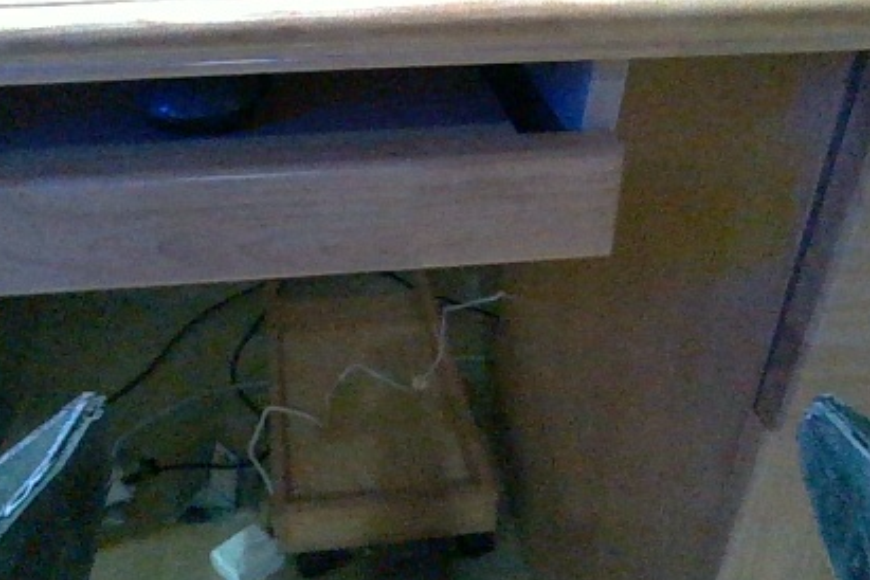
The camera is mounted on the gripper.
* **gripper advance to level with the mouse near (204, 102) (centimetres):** 21
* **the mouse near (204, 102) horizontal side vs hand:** left
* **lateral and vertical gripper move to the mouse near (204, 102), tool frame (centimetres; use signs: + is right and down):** [-7, 4]
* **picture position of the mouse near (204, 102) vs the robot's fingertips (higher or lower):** higher
